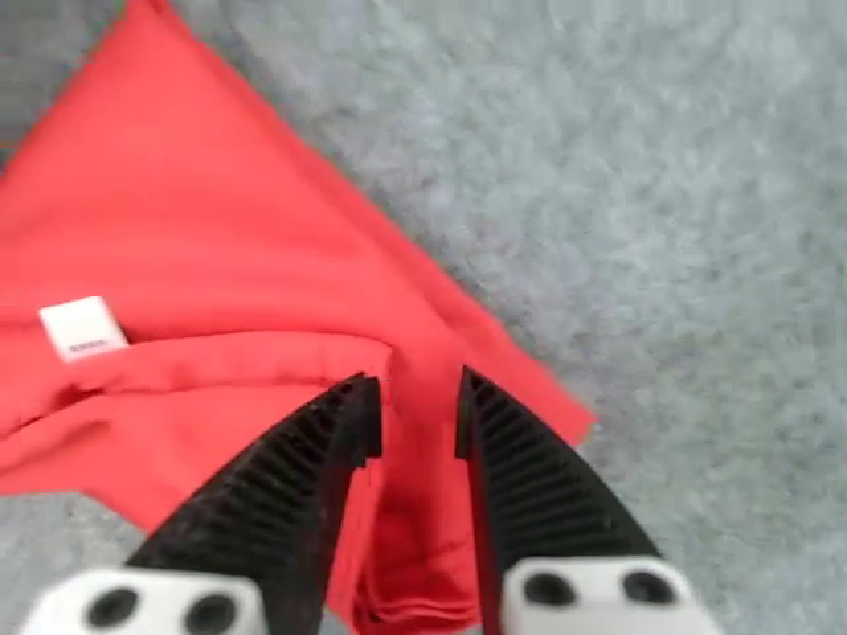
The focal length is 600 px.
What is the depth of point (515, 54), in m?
0.156
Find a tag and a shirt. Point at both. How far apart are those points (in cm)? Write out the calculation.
Tag: pixel (84, 327), depth: about 15.7 cm
Shirt: pixel (200, 304), depth: about 15.3 cm
Gap in the image plane: about 3.2 cm
Depth gap = 15.7 - 15.3 = 0.4 cm
Distance = sqrt(gap in the image plane^2 + depth gap^2) = sqrt(3.2^2 + 0.4^2) = 3.2 cm
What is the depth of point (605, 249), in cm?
17.5
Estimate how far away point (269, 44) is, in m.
0.155
